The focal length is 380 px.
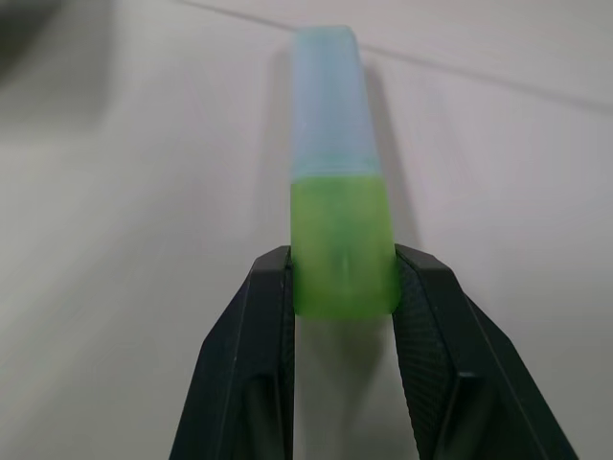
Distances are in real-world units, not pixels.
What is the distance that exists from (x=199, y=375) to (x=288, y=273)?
2.7 cm

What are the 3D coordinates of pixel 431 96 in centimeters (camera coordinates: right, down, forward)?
(5.3, -5.4, 15.4)

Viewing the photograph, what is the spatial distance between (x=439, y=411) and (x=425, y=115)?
0.380 feet

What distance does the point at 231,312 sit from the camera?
0.069 meters

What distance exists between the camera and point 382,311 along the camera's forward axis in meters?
0.081

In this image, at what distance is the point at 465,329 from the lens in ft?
0.209

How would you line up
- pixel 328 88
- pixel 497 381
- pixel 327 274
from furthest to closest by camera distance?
pixel 328 88, pixel 327 274, pixel 497 381

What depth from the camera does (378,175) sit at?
0.320 feet

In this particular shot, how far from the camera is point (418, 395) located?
7.2cm

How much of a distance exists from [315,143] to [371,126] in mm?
20

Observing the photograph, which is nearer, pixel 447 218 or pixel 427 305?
pixel 427 305

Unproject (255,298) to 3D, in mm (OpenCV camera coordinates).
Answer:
(-9, 13, 69)

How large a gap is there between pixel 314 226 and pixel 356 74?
0.061 metres

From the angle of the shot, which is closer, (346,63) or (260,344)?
(260,344)

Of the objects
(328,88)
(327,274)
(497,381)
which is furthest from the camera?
(328,88)

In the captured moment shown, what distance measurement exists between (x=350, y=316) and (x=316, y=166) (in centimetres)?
3.9

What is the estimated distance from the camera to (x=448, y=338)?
62 millimetres

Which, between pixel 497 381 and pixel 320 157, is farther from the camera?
pixel 320 157

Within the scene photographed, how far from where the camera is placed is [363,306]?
0.266ft

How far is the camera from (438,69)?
164 millimetres

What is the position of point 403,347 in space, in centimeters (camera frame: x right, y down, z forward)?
(2.1, 2.5, 7.9)

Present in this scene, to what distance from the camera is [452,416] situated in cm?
6.2

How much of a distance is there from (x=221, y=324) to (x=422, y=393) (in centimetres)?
3.9
